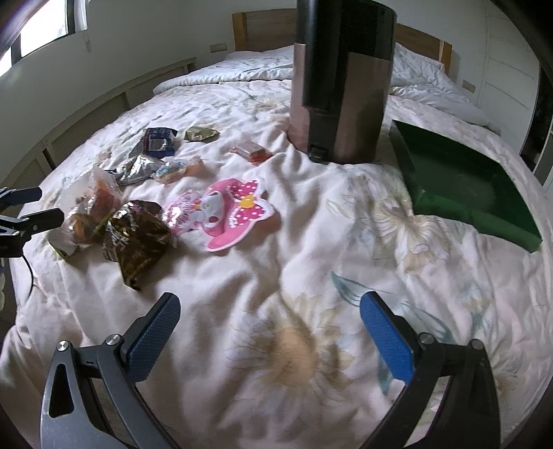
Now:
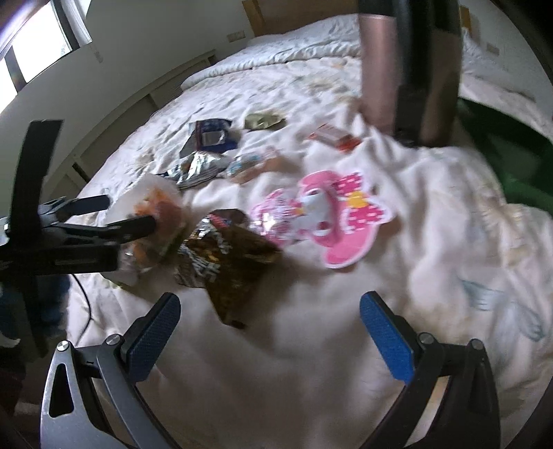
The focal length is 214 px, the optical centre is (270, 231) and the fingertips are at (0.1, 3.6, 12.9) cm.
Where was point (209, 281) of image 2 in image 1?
[120, 250]
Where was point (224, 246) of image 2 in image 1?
[133, 225]
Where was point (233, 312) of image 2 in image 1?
[133, 277]
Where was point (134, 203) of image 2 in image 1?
[82, 189]
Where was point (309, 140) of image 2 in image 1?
[230, 153]
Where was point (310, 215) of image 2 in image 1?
[203, 211]
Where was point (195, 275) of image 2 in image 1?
[113, 247]
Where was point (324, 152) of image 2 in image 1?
[238, 163]
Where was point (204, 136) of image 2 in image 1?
[150, 142]
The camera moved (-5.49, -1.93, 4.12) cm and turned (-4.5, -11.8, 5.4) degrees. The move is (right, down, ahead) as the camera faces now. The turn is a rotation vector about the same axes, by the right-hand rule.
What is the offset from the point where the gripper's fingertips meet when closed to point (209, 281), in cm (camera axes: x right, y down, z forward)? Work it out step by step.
In image 1: (120, 250)
Lens distortion: too large to triangulate
Depth by eye ≈ 13.6 cm
Right of the camera ≈ -4.0 cm
Down from the camera ≈ 3.3 cm
Offset = (right, down, depth) − fingertips = (-4.0, 3.3, 13.6) − (0.1, 3.6, 12.9) = (-4.1, -0.3, 0.7) cm
Would closing now pinch that exact spot? maybe
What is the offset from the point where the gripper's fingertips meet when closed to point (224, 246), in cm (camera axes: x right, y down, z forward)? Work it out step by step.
In image 1: (133, 225)
Lens distortion: too large to triangulate
Depth by eye ≈ 14.0 cm
Right of the camera = (x − centre x) × depth / focal length = (224 − 270) × 14.0 / 214 = -3.0 cm
Down from the camera = (y − centre y) × depth / focal length = (246 − 231) × 14.0 / 214 = 1.0 cm
Offset = (right, down, depth) − fingertips = (-3.0, 1.0, 14.0) − (0.1, 3.6, 12.9) = (-3.1, -2.6, 1.1) cm
Would closing now pinch that exact spot? no
